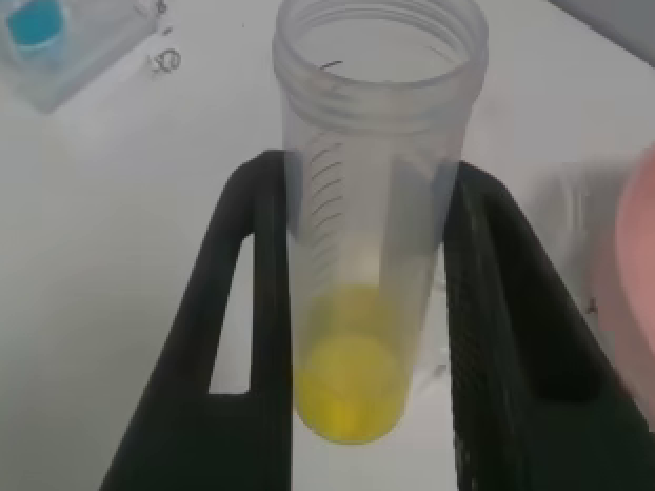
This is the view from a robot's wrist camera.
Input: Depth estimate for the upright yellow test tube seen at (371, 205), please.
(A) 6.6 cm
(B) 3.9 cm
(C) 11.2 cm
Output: (C)
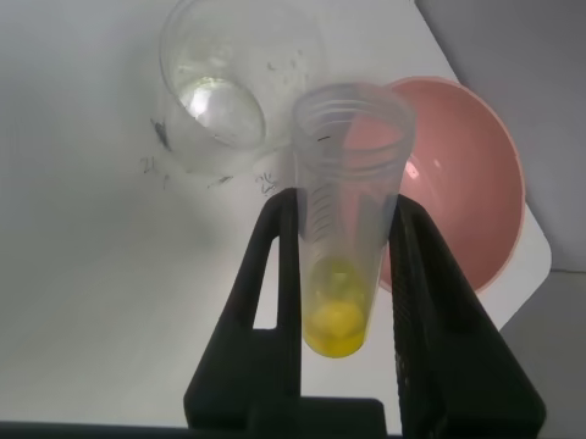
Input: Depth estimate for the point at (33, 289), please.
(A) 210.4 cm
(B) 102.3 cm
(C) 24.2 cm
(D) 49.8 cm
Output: (C)
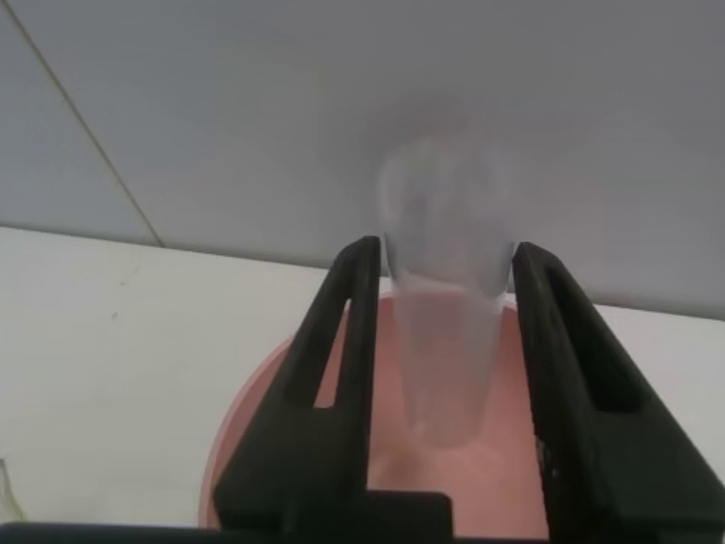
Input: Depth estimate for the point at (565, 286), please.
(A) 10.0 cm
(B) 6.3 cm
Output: (A)
